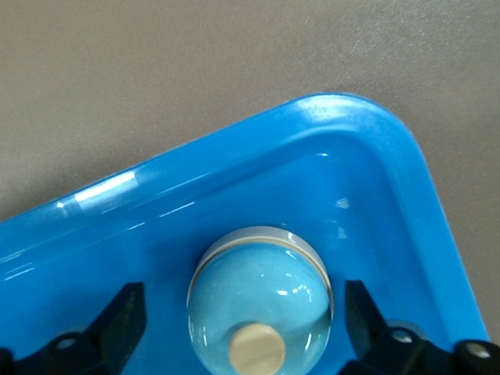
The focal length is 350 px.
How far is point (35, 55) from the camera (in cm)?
15.4
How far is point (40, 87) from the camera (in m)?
0.155
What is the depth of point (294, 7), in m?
0.150
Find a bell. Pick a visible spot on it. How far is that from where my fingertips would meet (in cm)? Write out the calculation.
Where the fingertips would meet: pixel (244, 287), depth: about 16.4 cm
Bell: pixel (259, 303), depth: about 12.3 cm
Ahead = object depth - fingertip depth = 12.3 - 16.4 = -4.1 cm
Right of the fingertips: about 0.8 cm
Down from the fingertips: about -0.9 cm
Total distance = sqrt(ahead^2 + right^2 + down^2) = sqrt((-4.1)^2 + 0.8^2 + (-0.9)^2) = 4.3 cm
